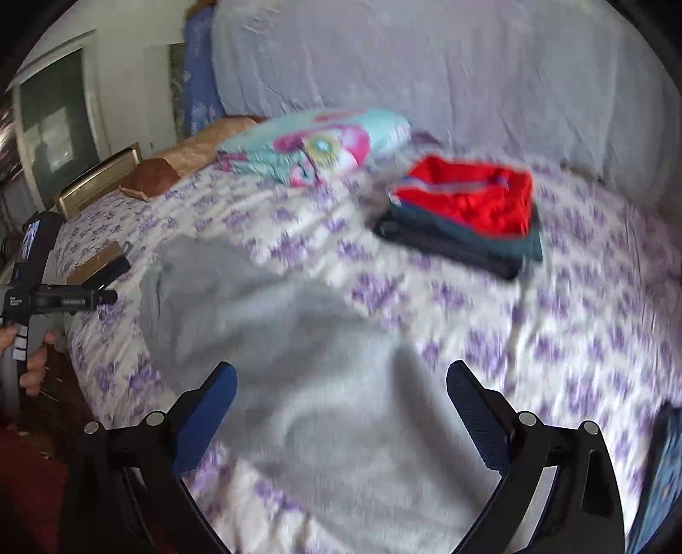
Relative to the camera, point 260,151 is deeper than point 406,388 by 296 millimetres.
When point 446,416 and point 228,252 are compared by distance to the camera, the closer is point 446,416.
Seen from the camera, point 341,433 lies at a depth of 208 millimetres.
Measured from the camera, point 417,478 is 176 millimetres away.
